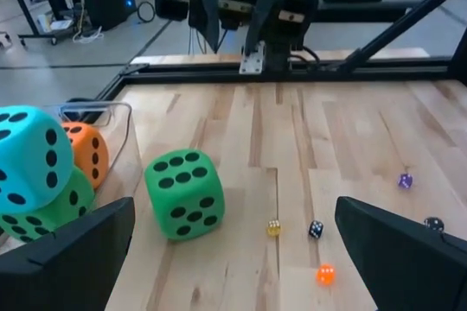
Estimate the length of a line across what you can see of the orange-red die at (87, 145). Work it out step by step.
Real size ≈ 9.2 cm
Edges: (80, 123), (100, 183)
Size in the image = √((100 - 80)² + (183 - 123)²) = 63 px
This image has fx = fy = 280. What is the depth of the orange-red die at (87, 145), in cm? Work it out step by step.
Depth = focal length · real size / size in the image = 280 · 9.2 / 63 = 40.9 cm
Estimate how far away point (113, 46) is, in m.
3.72
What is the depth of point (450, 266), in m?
0.06
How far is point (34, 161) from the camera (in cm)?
25.2
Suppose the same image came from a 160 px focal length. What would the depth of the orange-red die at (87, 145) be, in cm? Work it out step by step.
Depth = focal length · real size / size in the image = 160 · 9.2 / 63 = 23.4 cm
